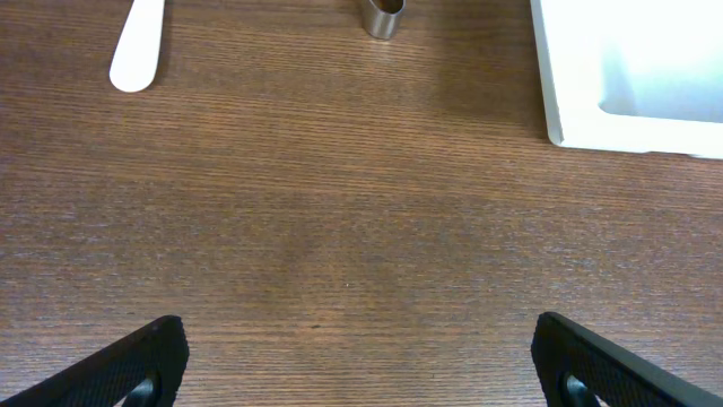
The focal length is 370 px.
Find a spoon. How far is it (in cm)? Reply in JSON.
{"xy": [133, 66], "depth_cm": 19.1}
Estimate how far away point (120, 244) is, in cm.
16.8
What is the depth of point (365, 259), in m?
0.176
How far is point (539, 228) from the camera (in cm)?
18.8
